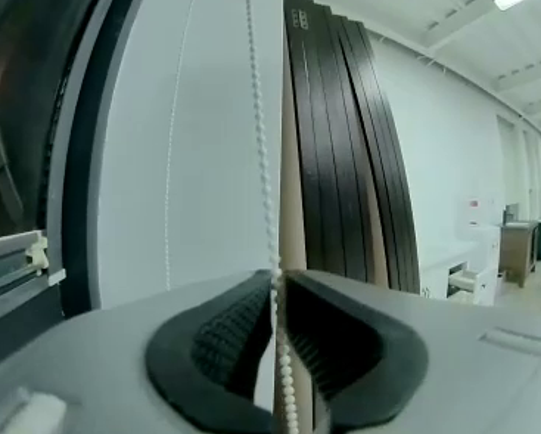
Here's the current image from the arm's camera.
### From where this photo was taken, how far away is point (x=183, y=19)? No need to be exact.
Looks like 9 inches.

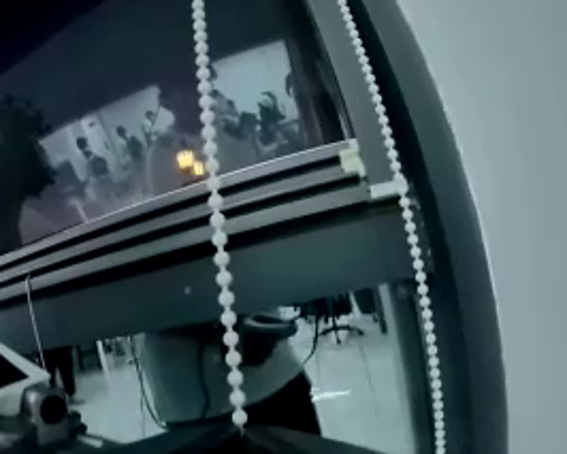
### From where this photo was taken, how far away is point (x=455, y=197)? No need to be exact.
Looks like 9 inches.

